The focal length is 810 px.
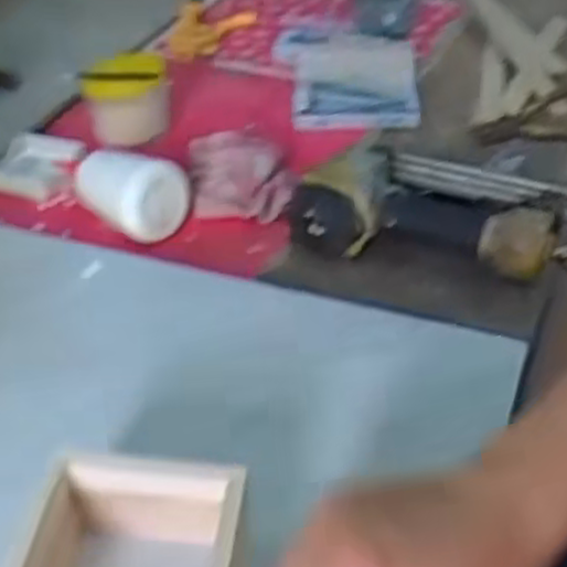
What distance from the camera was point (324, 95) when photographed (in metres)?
0.863

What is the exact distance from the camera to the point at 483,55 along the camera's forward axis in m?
0.977

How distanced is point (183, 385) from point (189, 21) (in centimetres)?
64.8

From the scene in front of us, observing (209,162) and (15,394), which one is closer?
(15,394)

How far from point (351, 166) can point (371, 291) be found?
0.107m

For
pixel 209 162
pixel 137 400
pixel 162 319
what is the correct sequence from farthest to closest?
1. pixel 209 162
2. pixel 162 319
3. pixel 137 400

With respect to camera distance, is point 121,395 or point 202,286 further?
point 202,286

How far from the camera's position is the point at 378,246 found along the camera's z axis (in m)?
0.643

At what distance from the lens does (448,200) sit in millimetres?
671

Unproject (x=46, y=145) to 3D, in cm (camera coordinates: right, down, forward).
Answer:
(-22.8, -13.0, 81.0)

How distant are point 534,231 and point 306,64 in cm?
44.8

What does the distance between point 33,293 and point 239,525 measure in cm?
29.4

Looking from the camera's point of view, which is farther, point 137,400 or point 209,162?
point 209,162

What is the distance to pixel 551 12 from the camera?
105.3 centimetres

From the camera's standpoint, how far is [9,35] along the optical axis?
1100 millimetres

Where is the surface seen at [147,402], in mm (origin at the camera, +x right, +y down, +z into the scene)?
(-87, 77, 515)

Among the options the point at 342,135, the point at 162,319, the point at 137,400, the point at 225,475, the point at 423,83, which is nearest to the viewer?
the point at 225,475

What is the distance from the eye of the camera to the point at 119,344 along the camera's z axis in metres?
0.566

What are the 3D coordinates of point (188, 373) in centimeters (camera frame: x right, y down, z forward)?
(-6.4, 6.1, 54.3)

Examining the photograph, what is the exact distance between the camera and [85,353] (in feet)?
1.841

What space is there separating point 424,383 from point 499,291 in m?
0.118

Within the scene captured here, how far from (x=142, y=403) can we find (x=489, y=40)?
701mm

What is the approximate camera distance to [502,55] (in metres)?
0.973
